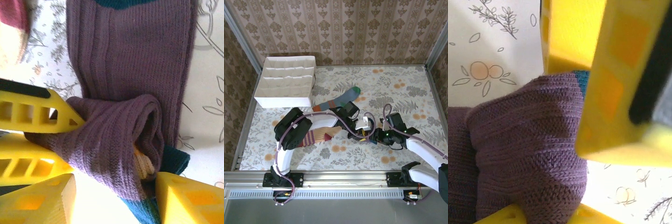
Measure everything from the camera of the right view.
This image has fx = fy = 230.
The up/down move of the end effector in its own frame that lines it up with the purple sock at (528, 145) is 1.3 inches up.
